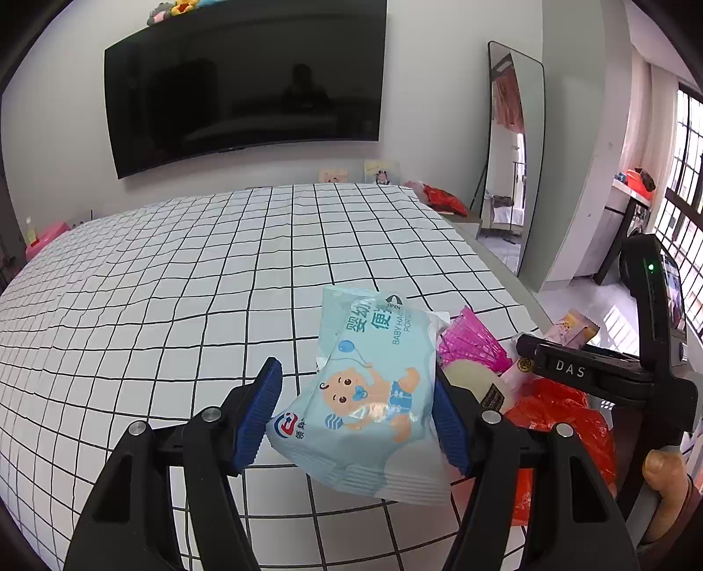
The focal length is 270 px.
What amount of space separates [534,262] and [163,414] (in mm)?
1912

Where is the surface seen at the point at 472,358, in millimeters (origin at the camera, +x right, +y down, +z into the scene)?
(98, 52, 198)

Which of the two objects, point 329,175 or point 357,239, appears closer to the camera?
point 357,239

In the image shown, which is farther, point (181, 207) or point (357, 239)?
point (181, 207)

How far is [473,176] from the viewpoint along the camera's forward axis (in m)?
1.34

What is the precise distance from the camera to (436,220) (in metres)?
0.45

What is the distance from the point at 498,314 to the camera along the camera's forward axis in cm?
27.5

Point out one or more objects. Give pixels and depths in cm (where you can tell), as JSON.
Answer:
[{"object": "light blue baby wipes packet", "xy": [374, 395], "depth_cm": 9.2}, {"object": "checked bed cover", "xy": [198, 286], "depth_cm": 29.3}, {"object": "standing mirror", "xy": [512, 154]}, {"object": "wall TV", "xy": [246, 88], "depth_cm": 86.7}]

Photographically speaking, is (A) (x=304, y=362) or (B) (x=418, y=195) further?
(B) (x=418, y=195)

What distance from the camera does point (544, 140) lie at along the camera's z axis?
1.11 metres

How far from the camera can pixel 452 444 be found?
7.3cm

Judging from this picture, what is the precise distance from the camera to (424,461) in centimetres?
8.3

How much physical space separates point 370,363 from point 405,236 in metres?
0.32

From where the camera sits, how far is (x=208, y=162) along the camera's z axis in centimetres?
109.7

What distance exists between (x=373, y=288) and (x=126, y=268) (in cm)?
38.7

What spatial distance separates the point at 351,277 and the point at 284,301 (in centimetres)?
8.3

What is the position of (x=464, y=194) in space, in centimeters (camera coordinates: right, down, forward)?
(67.0, -58.8, 142.7)

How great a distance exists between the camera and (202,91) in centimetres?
81.4
